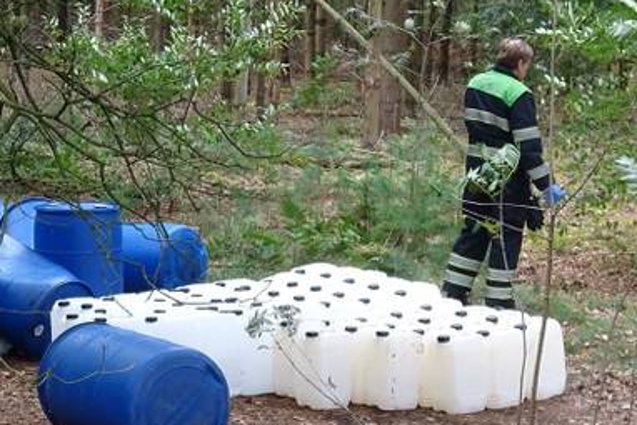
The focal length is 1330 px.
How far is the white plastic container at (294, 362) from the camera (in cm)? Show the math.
Edges: (295, 333), (299, 404)
True span: about 37.8 cm
Span in the image = sqrt((299 - 295)^2 + (404 - 333)^2) = 71 px
Depth = focal length * true span / span in the image = 1330 * 37.8 / 71 = 708.1 cm
